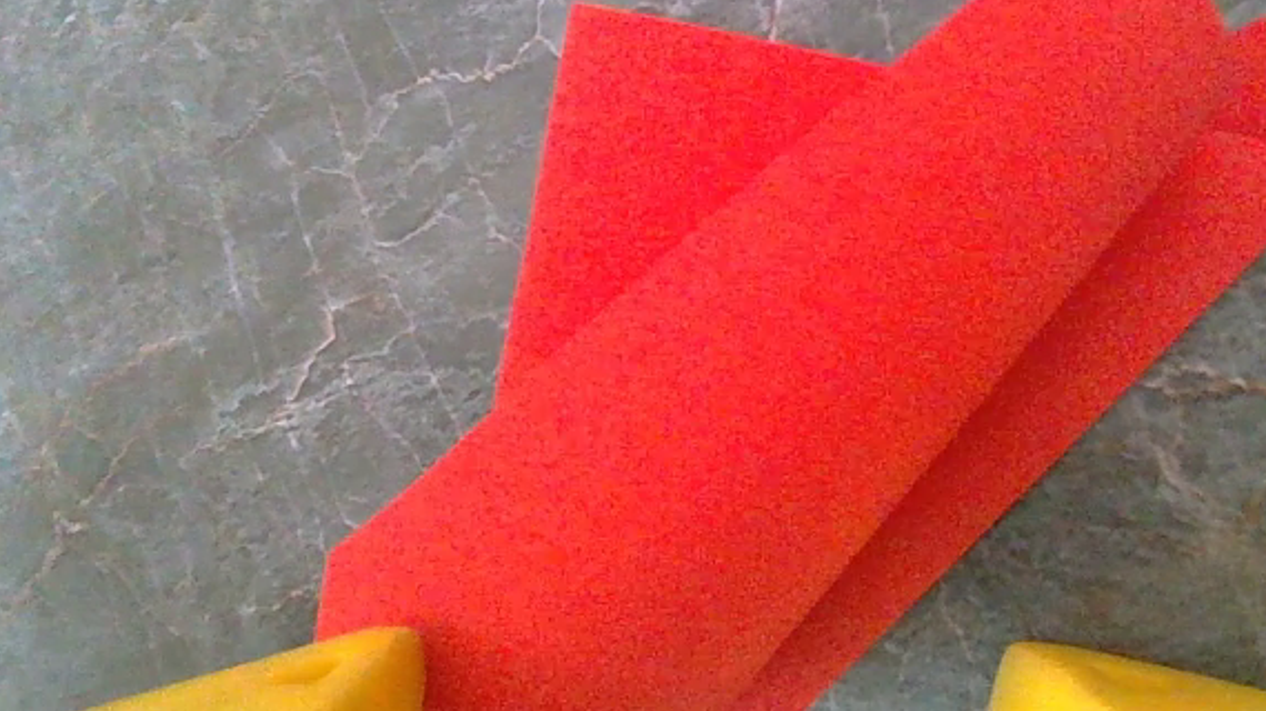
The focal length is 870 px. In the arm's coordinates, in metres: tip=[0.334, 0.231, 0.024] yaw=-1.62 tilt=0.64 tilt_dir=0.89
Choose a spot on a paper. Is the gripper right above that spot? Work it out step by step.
Paper: at (842, 396)
Going straight down, the gripper lands at: (720, 670)
Offset right in the image ≈ 0.017 m
Offset up in the image ≈ 0.033 m
Image right, in the arm's axes = (cos(yaw), sin(yaw)) = (cos(-1.62), sin(-1.62)) = (-0.049, -0.999)
Image up, in the arm's axes = (-sin(yaw), cos(yaw)) = (0.999, -0.049)
Move = offset right × image right + offset up × image up = 0.017 × (-0.049, -0.999) + 0.033 × (0.999, -0.049) = (0.032, -0.019) m
Goal = tip + move = (0.334, 0.231) + (0.032, -0.019) = (0.366, 0.212) m
Length of the move = √(0.032² + (-0.019)²) = 0.037 m
Lined up (within 0.02 m)? 0.037 ≥ 0.02, so no
